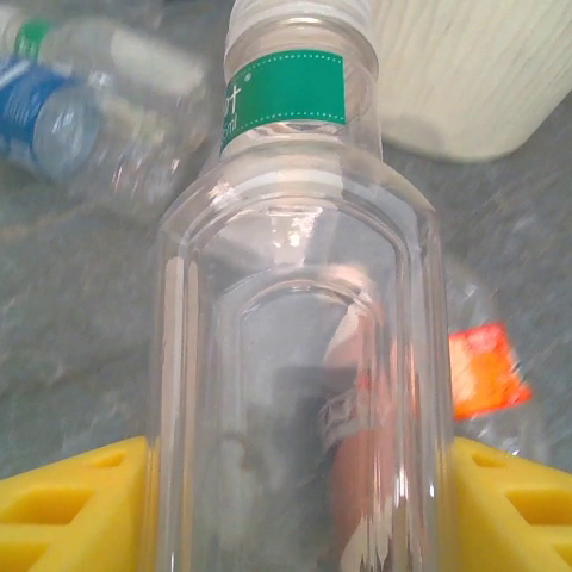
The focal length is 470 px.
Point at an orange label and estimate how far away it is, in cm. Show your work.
Location: (487, 384)
Endpoints: (472, 329), (494, 410)
Size in the image = sqrt((494 - 472)^2 + (410 - 329)^2) = 84 px
Physical size ≈ 4.1 cm
Depth = focal length * physical size / size in the image = 470 * 4.1 / 84 = 22.9 cm
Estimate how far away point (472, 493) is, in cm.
7.3
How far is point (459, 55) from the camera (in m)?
0.315
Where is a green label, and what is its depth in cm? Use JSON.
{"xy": [297, 84], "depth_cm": 10.6}
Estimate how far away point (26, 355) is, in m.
0.250
